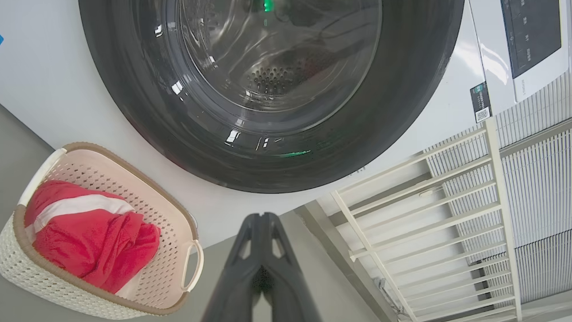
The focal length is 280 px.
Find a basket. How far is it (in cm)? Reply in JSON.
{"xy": [83, 163], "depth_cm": 46.6}
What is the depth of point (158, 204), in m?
0.555
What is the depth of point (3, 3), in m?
0.375
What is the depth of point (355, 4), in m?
0.366
